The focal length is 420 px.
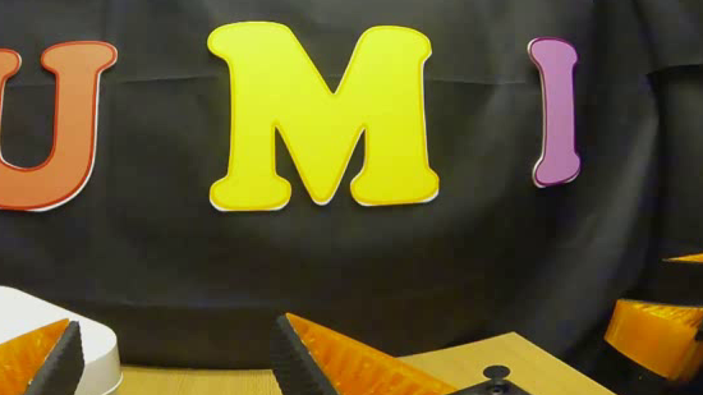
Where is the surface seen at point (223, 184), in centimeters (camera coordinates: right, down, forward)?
(-17.4, -1.9, 53.5)

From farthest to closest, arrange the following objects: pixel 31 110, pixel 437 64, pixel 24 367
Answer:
pixel 437 64 → pixel 31 110 → pixel 24 367

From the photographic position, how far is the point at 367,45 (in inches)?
22.68

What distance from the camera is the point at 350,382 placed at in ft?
0.356

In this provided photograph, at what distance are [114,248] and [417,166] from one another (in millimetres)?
463

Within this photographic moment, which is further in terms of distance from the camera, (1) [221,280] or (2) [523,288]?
(2) [523,288]

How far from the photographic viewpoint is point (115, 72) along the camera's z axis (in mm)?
485

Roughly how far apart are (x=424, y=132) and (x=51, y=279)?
0.617 metres

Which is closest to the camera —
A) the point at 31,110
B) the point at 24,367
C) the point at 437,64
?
the point at 24,367

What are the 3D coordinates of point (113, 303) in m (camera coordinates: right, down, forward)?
(-0.334, 0.191, 0.511)

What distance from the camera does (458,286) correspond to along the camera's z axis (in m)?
0.670

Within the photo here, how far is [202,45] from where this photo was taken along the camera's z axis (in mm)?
513

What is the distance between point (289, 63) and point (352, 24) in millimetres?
125

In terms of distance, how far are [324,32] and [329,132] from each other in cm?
16.9

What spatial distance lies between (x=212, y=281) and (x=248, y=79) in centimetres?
33.0

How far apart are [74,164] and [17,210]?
127mm

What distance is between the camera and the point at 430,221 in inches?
24.70

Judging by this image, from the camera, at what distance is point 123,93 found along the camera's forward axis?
1.609ft

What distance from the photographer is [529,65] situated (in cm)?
66.0

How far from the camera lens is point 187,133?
20.38 inches

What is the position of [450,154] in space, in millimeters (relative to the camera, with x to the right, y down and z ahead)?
(158, -70, 626)

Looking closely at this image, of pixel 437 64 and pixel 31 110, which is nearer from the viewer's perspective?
pixel 31 110
